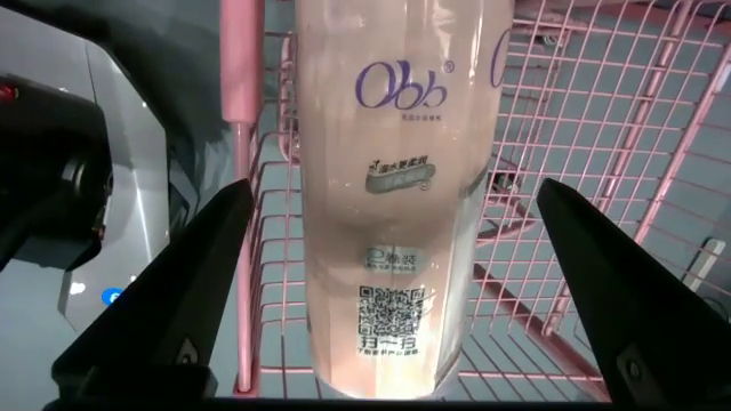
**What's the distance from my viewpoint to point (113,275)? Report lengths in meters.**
0.677 m.

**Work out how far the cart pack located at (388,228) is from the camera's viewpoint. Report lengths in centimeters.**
13.7 cm.

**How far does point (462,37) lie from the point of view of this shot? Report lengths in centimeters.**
11.3 cm.

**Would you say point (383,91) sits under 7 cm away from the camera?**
No.

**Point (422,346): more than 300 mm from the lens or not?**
No.

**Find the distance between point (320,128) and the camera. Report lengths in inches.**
5.2 in.

